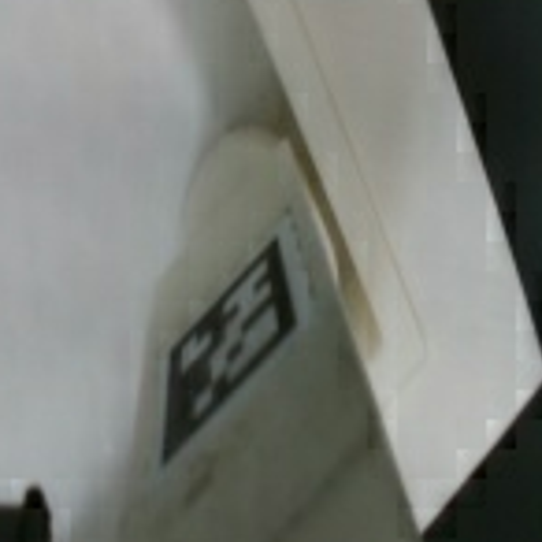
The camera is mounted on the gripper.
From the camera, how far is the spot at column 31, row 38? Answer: 125 mm
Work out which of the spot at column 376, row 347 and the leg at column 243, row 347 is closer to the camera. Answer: the leg at column 243, row 347
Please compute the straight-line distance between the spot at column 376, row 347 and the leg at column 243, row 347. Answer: 50 mm
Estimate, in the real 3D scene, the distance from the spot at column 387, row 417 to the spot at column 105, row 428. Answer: 69 mm
